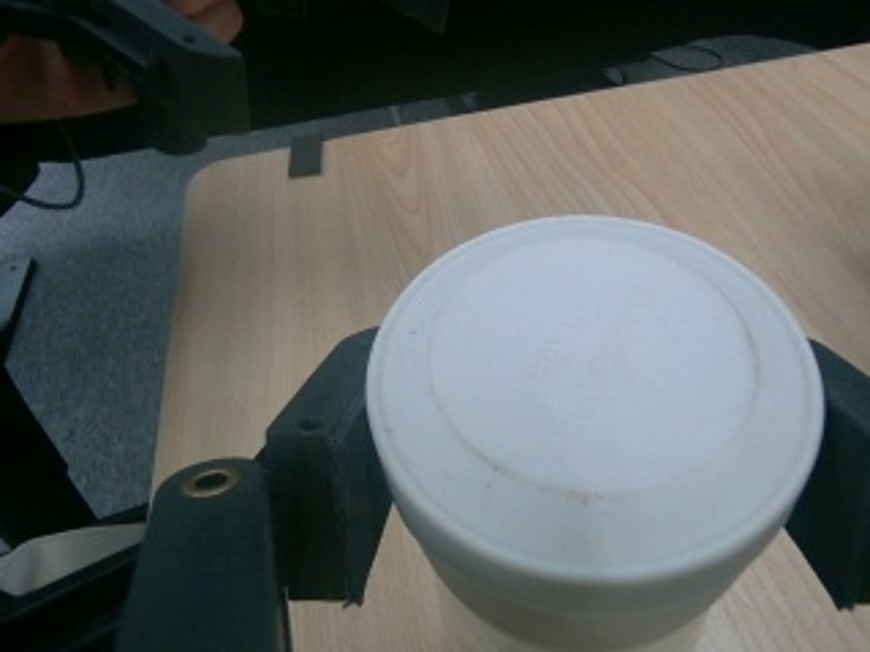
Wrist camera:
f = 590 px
- What's the distance to the white lid seen at column 596, row 387 from the camera position? Give it in m. Use a full sentence.
- The depth at the white lid seen at column 596, row 387 is 0.074 meters.
- For my lab report, what is the width of the white lid seen at column 596, row 387? Give it in m. Use a full sentence.
- In reality, the white lid seen at column 596, row 387 is 0.056 meters wide.
